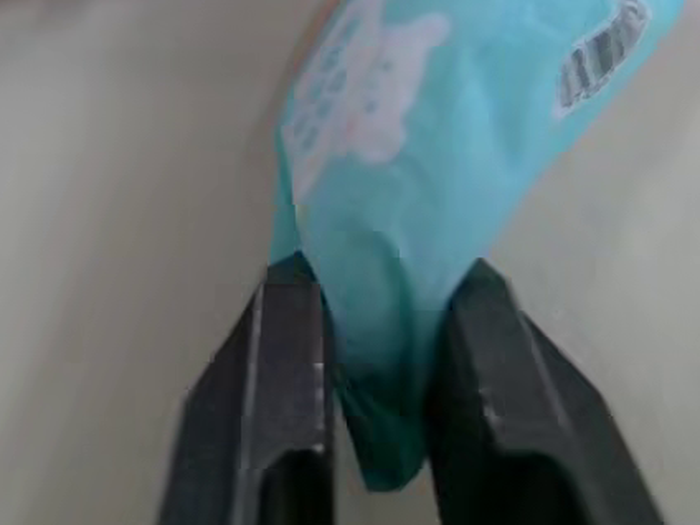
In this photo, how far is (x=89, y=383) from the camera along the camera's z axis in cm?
10.7

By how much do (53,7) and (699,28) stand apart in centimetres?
14.3

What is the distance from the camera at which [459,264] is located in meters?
0.077

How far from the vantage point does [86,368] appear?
10.9 centimetres

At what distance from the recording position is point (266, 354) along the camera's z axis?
0.217 feet

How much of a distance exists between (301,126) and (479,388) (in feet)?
0.157

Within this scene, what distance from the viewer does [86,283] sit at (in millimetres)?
117

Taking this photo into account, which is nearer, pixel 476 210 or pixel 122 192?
pixel 476 210

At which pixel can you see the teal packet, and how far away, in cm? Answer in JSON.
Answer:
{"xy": [474, 83], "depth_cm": 8.3}

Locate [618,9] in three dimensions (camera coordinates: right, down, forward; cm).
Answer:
(4.0, -3.8, 9.7)

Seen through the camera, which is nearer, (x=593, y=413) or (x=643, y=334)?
(x=593, y=413)

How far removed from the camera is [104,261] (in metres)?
0.118

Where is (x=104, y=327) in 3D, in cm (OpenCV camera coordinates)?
(-4.4, 1.2, 11.2)

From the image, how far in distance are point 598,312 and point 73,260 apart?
9.2 cm

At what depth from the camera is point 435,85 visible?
0.083 m

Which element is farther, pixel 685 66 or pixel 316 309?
pixel 685 66

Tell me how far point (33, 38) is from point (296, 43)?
7.0cm

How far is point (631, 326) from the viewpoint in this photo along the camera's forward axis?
0.094 m
